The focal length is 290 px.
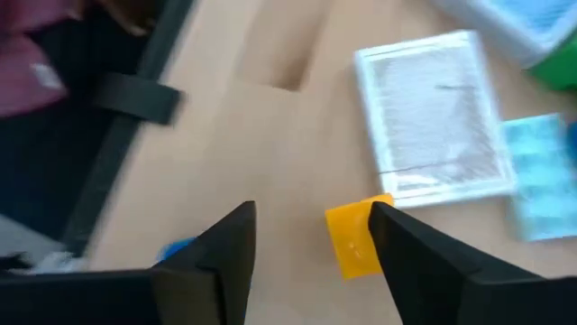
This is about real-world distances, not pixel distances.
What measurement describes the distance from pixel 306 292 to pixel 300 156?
0.207 ft

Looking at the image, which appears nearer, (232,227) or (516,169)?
(232,227)

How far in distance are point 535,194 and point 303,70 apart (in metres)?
0.122

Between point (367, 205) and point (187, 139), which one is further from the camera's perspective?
point (187, 139)

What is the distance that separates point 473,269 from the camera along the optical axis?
6.0cm

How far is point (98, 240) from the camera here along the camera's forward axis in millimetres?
139

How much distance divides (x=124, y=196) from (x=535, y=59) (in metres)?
0.205

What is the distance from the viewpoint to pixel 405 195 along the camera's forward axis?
13.0cm

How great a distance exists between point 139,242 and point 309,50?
0.124 m

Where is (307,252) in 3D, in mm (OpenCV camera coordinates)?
(8, 40, 136)

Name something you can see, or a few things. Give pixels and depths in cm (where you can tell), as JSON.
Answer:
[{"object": "yellow block", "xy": [354, 239]}, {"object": "white-bordered card", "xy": [435, 114], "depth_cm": 12.8}]

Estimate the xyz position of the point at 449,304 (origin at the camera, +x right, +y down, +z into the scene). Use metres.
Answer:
(0.035, 0.030, 0.063)

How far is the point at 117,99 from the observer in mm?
146

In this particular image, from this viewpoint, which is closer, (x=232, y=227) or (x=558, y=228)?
(x=232, y=227)

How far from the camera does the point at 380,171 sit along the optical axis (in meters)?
0.133

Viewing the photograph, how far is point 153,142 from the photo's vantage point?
0.468ft

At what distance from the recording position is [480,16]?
13.4 centimetres

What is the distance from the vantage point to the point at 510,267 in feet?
0.202
